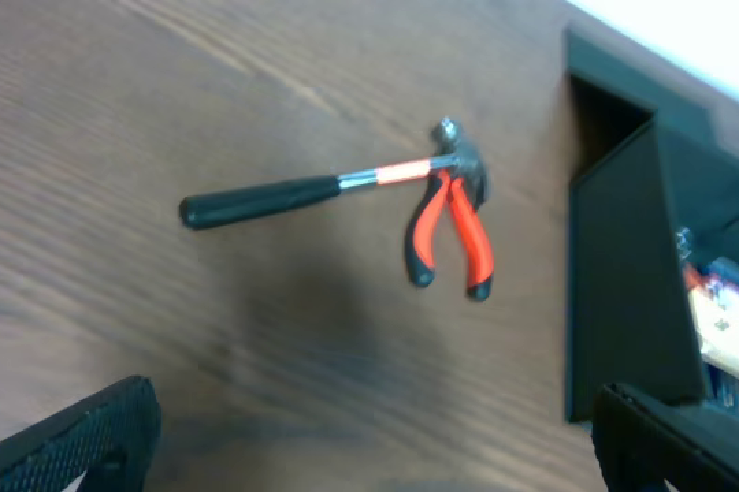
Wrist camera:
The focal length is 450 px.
The red-handled pliers lies roughly 0.205 m from the fingertips.
